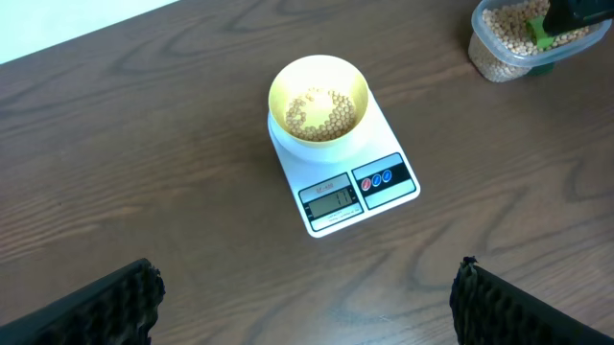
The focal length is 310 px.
can u tell if the pale yellow bowl located at (x=324, y=72) is left or right of gripper right
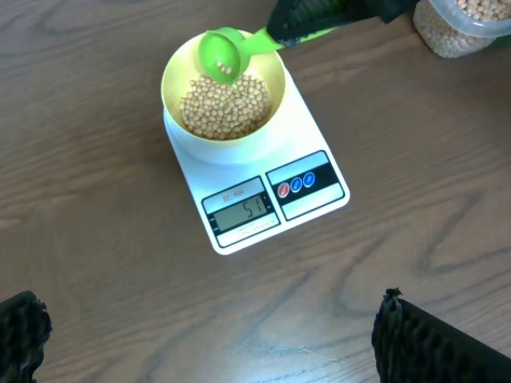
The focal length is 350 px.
can u tell if the pale yellow bowl located at (x=183, y=70) is left or right of gripper left
